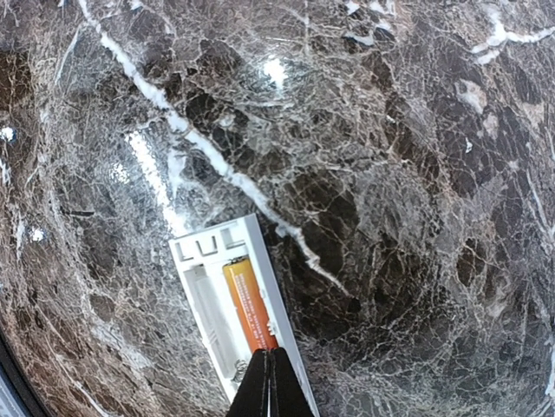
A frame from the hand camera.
please estimate depth for the remote at pixel x=227, y=261
Report lengths in cm. Format: JSON
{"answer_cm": 9.8}

Is the surface at x=58, y=31 in front of the surface at x=453, y=208, as seen from the camera? Format: JSON
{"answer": false}

What is the true 3D distance from the remote at pixel x=227, y=261 to the surface at x=453, y=208, in cm? Format: JSON
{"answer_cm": 9.0}

Based on this photo, what's the distance between the surface at x=58, y=31 and the surface at x=205, y=307, in cm? Format: JSON
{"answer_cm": 18.3}

How far do you reckon the surface at x=228, y=65 is from the surface at x=341, y=68, in cm? Format: JSON
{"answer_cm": 4.7}

The surface at x=143, y=96 is how far from the camera, in cm? Format: JSON
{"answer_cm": 12.1}

